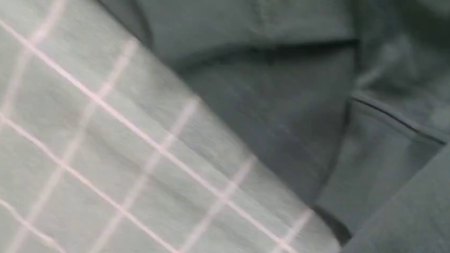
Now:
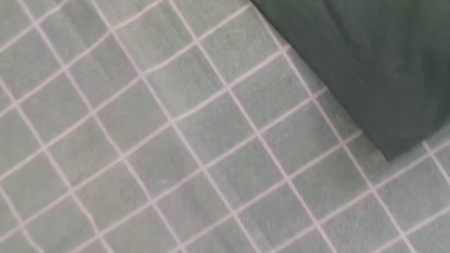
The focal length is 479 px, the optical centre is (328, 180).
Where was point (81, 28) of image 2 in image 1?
out of view
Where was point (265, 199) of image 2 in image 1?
[196, 117]
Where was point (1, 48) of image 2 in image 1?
out of view
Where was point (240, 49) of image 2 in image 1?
out of view
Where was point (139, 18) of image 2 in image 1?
out of view
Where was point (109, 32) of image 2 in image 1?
out of view
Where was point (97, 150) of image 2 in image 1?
out of view
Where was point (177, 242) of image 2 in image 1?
[114, 205]
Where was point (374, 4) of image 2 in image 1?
out of view
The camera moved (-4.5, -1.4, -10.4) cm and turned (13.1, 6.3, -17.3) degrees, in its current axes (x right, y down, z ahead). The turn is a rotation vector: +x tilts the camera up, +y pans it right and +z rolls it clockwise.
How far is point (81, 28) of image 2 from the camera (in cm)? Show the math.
Match in image 1: out of view, so can't triangulate
Estimated depth ~ 35.1 cm
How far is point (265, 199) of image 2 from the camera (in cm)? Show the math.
Match in image 1: (196, 117)
Lens distortion: small
Without the rotation = (196, 117) rotated by (-13.1, -6.3, 17.3) degrees = (149, 180)
Disparity in x = 149 - 265 = -116 px
Pixels from centre = 149 - 328 = -179 px
Depth = (focal length * move right - pixels from centre * move ahead) / disparity = (479 * (-4.5) - (-179) * (-10.4)) / (-116) = (-2155.5 - 1861.6) / (-116) = -4017.1 / (-116) = 34.6 cm
